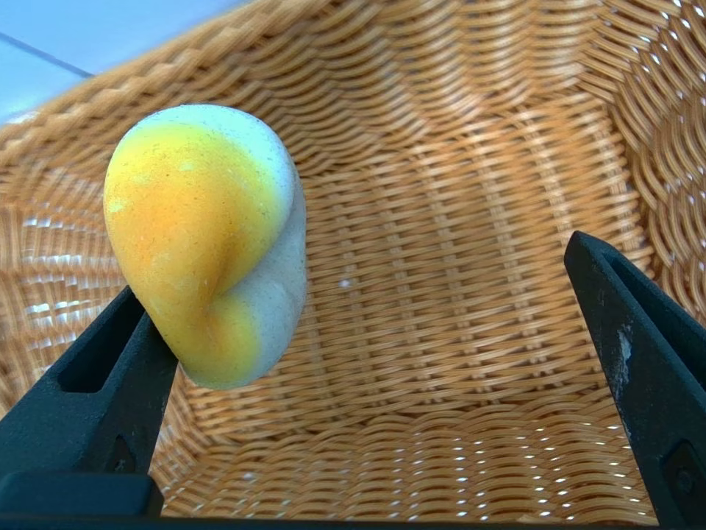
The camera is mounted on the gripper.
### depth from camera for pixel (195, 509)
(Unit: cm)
20.1cm

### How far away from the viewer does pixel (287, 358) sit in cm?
22.7cm

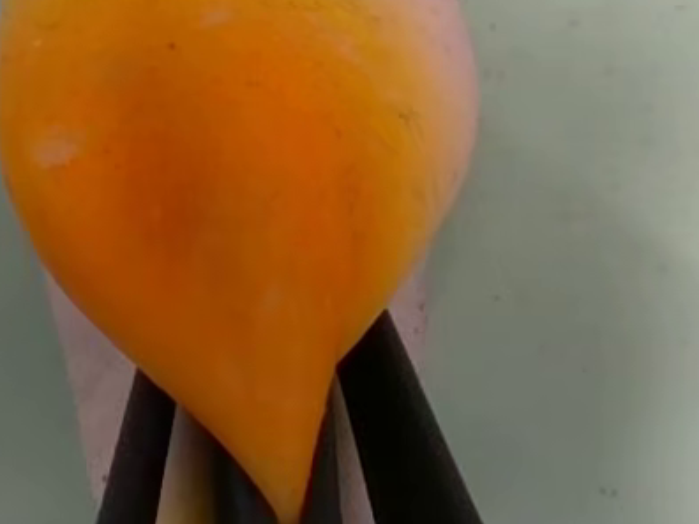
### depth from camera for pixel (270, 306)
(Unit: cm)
9.2cm

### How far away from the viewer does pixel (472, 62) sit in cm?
13.6cm

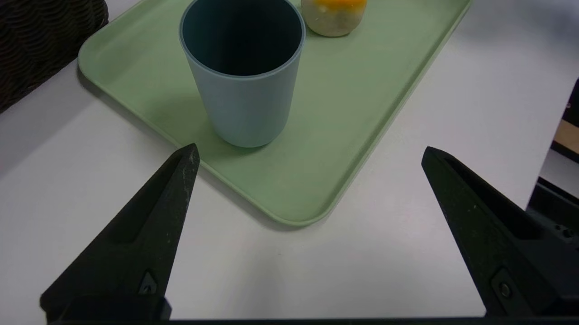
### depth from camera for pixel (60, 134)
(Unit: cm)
24.5cm

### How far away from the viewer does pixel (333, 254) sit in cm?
22.8cm

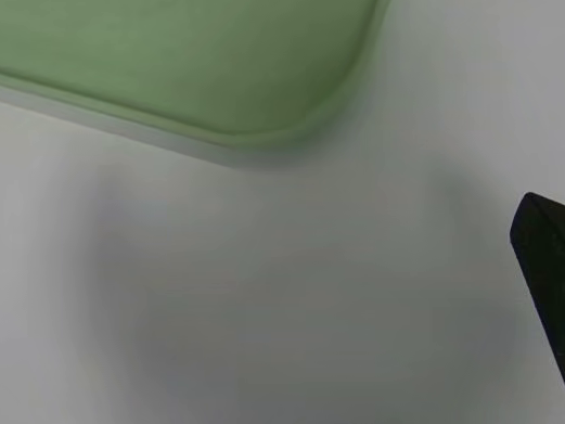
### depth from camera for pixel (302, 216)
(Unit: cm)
19.9cm

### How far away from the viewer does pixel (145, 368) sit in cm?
19.9cm

